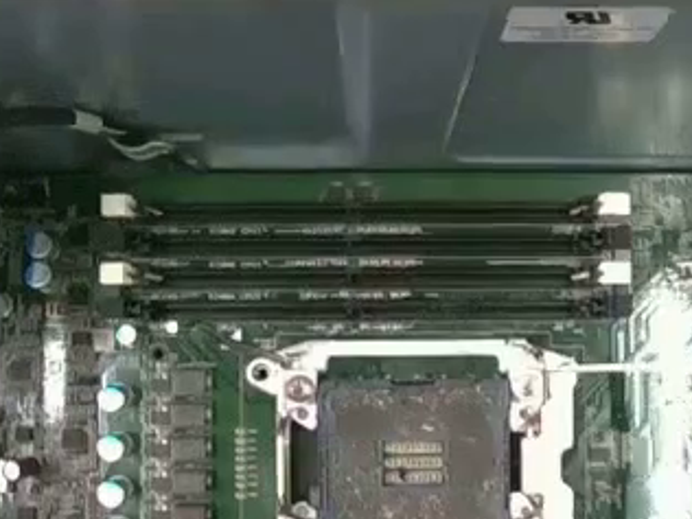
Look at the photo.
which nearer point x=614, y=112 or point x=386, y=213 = point x=614, y=112
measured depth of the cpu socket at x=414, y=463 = 0.253 m
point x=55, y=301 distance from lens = 0.275 m
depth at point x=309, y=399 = 0.267 m
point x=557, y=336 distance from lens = 0.266 m
